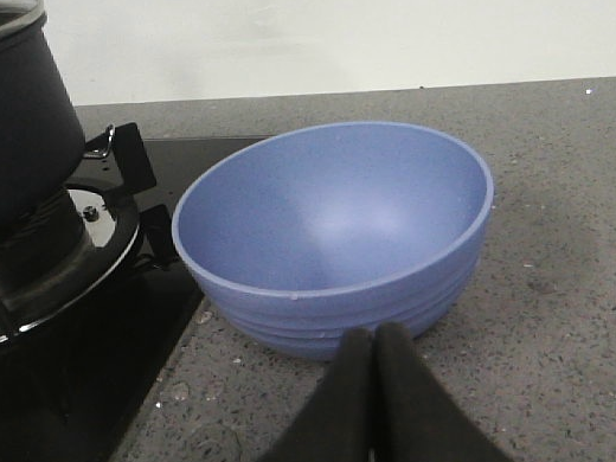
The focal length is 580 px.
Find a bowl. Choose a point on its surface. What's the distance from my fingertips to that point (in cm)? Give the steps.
Where the fingertips would meet: pixel (379, 369), depth ≈ 11.7 cm
Bowl: pixel (338, 237), depth ≈ 34.2 cm
Ahead = object depth − fingertip depth = 34.2 − 11.7 = 22.5 cm
Right of the fingertips ≈ -2.3 cm
Down from the fingertips ≈ -1.7 cm
Total distance = √(ahead² + right² + down²) = √(22.5² + (-2.3)² + (-1.7)²) = 22.7 cm
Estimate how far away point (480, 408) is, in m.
0.248
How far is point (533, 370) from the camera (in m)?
0.262
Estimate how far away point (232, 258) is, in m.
0.303
